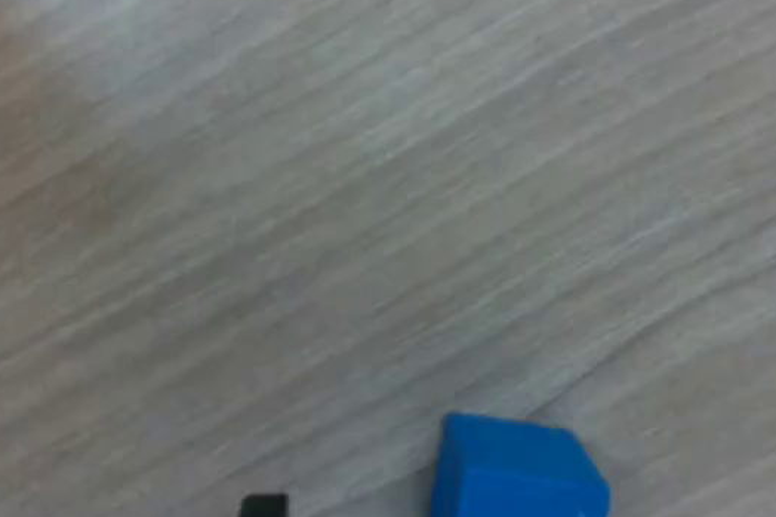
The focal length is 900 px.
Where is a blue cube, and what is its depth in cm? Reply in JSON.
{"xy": [519, 492], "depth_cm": 15.6}
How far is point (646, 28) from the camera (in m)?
0.166
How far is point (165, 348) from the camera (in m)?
0.173
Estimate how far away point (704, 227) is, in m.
0.172
